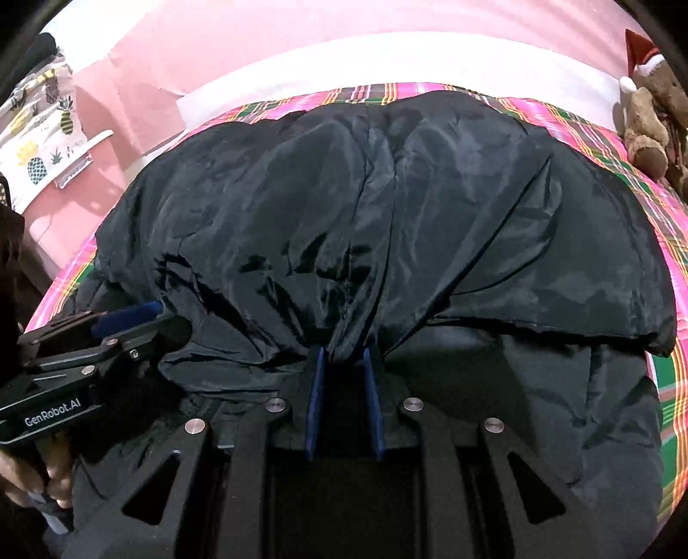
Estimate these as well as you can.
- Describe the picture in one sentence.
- Black gripper jaws pinch a shiny black padded garment lying on a colourful checked cloth, with another gripper at the left and stuffed toys at the upper right.
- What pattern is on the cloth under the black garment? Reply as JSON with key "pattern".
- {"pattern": "plaid"}
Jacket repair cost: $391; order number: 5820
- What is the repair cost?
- $391
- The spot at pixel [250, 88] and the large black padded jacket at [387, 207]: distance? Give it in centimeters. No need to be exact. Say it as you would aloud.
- Seventy-seven centimetres.
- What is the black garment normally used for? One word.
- Warmth
